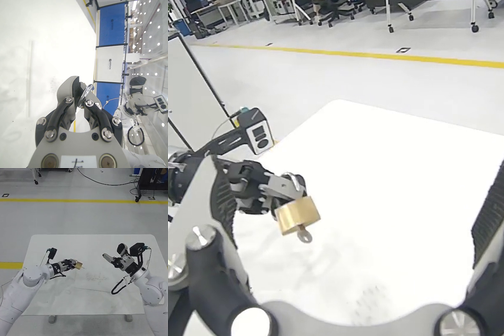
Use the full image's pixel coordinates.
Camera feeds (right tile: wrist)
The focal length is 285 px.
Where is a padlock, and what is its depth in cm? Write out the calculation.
Pixel: (296, 214)
Edges: (280, 230), (318, 213)
Apparent span = sqrt((318 - 280)^2 + (230 - 213)^2) = 42 px
Actual span: about 4.6 cm
Depth = focal length * actual span / apparent span = 285 * 4.6 / 42 = 31.2 cm
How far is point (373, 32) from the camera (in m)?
3.79
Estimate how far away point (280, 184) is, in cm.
32.5
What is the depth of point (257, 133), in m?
0.40
